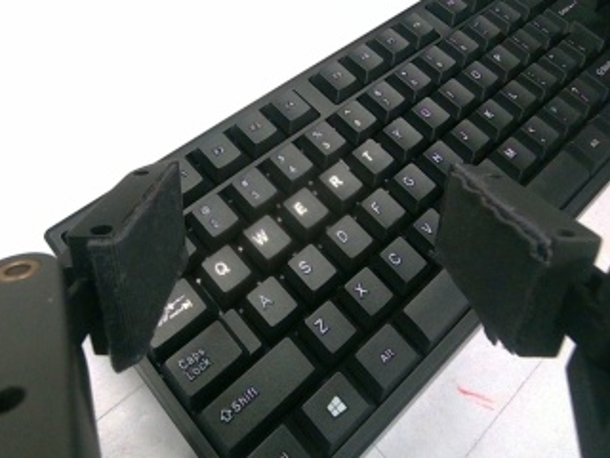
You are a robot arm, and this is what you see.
Need depth of the letter keys near column 300, row 214 from the camera.
1) 31.7 cm 2) 22.2 cm 3) 10.8 cm 4) 15.5 cm
Answer: 4
I'm checking: the surface at column 422, row 226 further than 20 cm from the camera?
1) No 2) Yes
Answer: 1
Let me know the depth of the surface at column 323, row 344.
1) 22.0 cm 2) 13.7 cm
Answer: 2
The surface at column 2, row 189 is how far from the camera?
1) 7.9 cm 2) 16.7 cm
Answer: 2
is the camera less than 4.9 cm away from the surface at column 71, row 308
1) Yes 2) No
Answer: 2
Who is nearer to the camera, the surface at column 300, row 308 or the surface at column 506, row 212?
1) the surface at column 506, row 212 2) the surface at column 300, row 308
Answer: 1
distance camera the surface at column 569, row 124
1) 3.4 cm 2) 10.9 cm 3) 6.1 cm 4) 19.3 cm
Answer: 4
